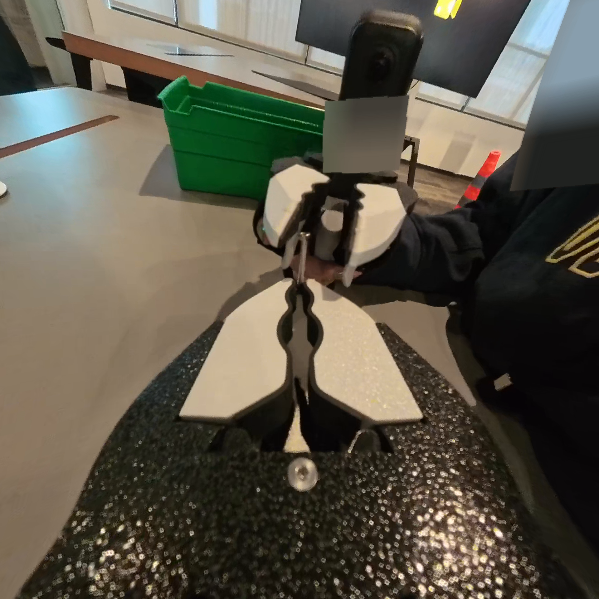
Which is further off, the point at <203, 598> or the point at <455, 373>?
The point at <455, 373>.
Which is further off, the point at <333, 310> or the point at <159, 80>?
The point at <159, 80>.
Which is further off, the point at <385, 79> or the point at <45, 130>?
The point at <45, 130>.
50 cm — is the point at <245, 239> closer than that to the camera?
Yes.
